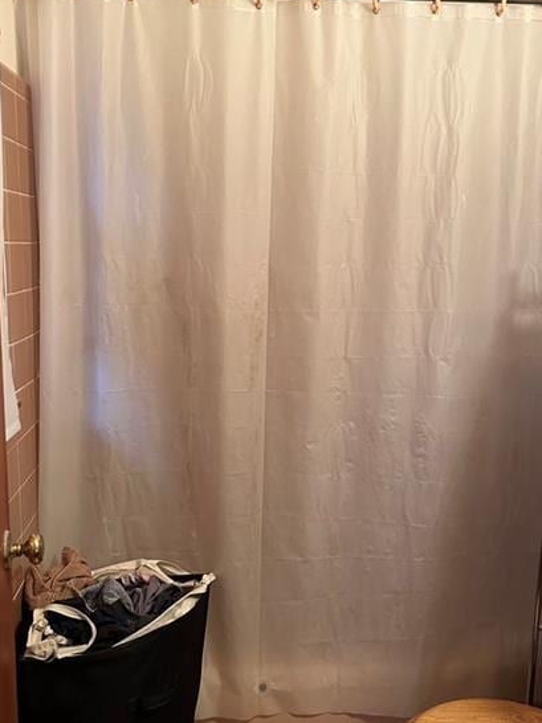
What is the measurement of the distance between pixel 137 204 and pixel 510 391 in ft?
3.38

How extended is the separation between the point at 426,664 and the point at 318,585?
14.5 inches

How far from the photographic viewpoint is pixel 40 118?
162 cm

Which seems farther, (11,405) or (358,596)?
(358,596)

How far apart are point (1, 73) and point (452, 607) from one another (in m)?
1.66

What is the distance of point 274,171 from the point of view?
173 cm

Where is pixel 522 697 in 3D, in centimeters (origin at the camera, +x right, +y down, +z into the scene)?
(68, 91, 196)

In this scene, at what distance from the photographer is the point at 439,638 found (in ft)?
6.31

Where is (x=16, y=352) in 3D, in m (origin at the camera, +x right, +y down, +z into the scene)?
(-0.56, -0.02, 1.58)

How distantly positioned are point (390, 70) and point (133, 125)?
0.61 m

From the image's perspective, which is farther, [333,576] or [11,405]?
[333,576]

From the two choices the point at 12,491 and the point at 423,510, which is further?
the point at 423,510

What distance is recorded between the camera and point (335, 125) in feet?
5.60

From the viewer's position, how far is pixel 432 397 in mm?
1811

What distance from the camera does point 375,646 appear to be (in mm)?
1922

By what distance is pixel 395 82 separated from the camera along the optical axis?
1.70 metres

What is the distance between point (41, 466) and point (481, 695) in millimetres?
1315

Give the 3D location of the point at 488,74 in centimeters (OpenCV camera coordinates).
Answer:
(51, -68, 172)

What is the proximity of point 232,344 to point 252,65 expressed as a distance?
0.65 m

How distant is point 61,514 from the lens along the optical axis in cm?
177

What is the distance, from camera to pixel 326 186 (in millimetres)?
1725
